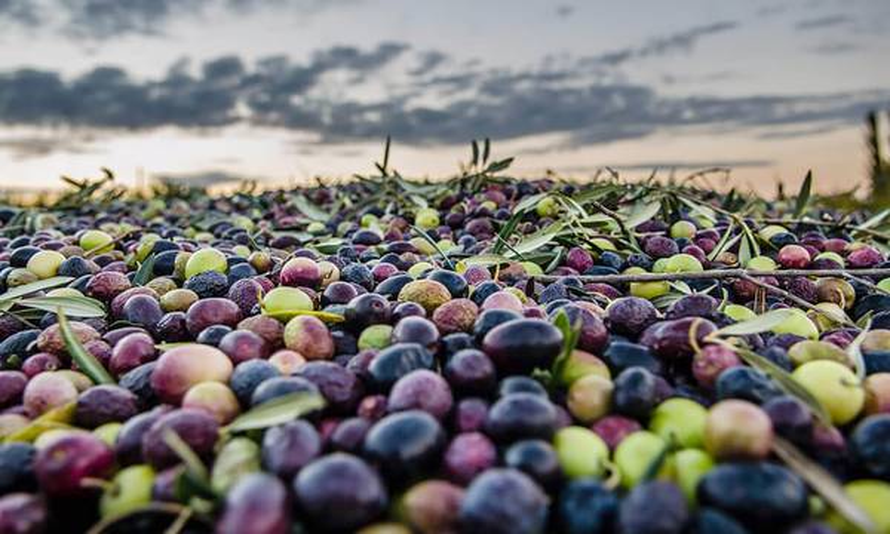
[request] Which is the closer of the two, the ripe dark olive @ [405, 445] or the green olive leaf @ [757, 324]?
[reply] the ripe dark olive
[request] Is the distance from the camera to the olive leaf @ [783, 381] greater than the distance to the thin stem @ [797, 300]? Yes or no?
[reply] no
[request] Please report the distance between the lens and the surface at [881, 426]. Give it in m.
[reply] 0.278 m
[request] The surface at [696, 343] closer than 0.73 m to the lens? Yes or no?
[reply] yes
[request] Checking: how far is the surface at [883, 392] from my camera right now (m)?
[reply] 0.298 m
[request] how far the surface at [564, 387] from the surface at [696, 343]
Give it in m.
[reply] 0.041 m
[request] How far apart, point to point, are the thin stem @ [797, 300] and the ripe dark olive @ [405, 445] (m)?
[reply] 0.183 m
